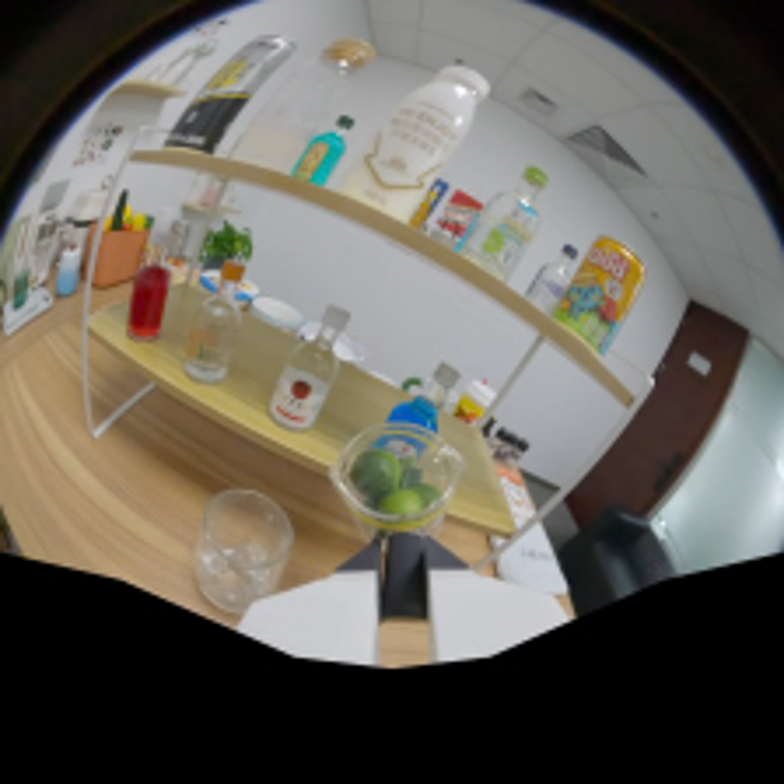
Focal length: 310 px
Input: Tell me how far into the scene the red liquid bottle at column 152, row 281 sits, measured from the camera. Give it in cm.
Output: Roughly 18.0 cm.
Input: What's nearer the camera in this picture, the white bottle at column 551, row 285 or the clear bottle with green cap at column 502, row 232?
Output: The clear bottle with green cap.
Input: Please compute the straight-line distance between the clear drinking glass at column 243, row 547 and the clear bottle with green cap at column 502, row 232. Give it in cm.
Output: Roughly 32.1 cm.
